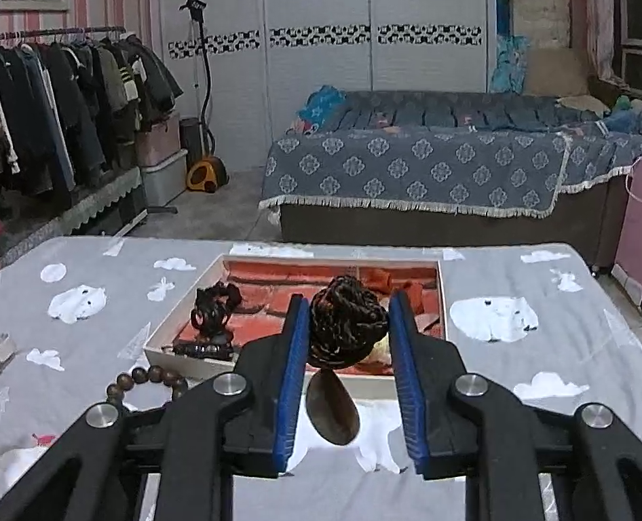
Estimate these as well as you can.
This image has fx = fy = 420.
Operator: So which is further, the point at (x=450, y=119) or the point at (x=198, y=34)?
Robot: The point at (x=198, y=34)
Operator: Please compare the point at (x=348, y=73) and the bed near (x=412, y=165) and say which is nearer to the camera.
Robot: The bed near (x=412, y=165)
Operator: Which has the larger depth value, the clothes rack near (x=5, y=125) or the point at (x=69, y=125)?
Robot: The point at (x=69, y=125)
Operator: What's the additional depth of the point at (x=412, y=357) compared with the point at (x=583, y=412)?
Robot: 0.03 metres
